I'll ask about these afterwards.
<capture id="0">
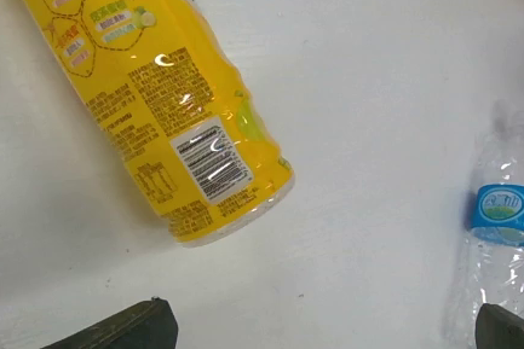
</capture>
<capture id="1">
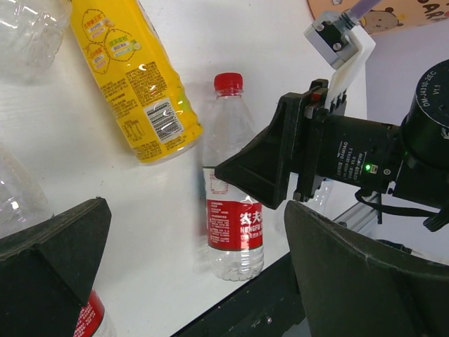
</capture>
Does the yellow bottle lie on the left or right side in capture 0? Left
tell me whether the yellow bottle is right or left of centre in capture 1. Left
